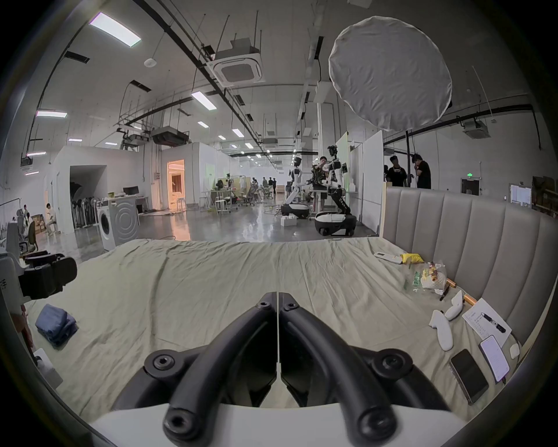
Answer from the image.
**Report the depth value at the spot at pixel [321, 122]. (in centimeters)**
Approximately 531.3 cm

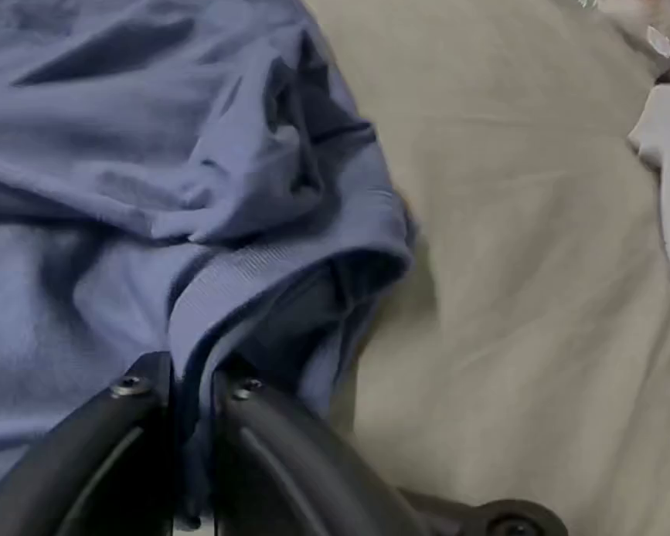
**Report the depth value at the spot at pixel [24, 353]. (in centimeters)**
Approximately 10.6 cm

